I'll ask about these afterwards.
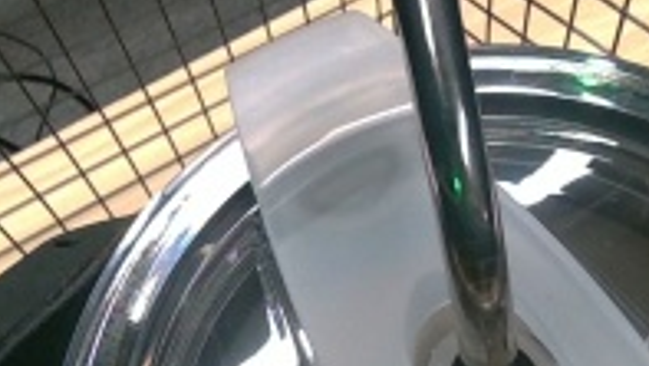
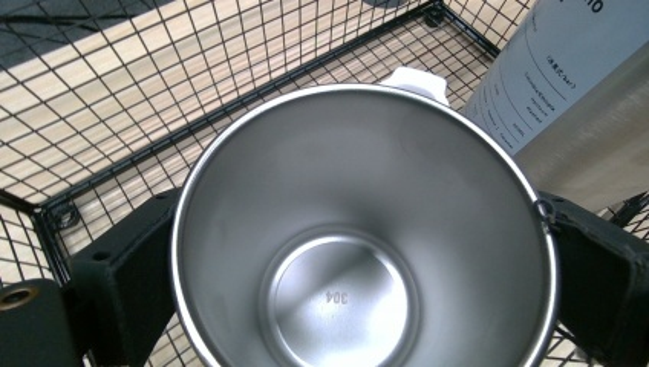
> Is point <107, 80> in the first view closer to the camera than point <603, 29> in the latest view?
nope
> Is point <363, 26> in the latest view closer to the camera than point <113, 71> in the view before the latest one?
yep
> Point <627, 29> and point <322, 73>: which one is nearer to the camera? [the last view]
point <627, 29>
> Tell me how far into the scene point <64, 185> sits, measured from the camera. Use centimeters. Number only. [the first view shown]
31.8
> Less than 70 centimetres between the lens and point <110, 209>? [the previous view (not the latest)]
yep
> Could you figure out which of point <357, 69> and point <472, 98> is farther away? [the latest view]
point <357, 69>
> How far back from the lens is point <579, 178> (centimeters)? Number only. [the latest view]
12.8
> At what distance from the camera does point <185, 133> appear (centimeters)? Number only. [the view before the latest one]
33.9
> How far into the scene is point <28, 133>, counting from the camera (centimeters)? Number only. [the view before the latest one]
126.6
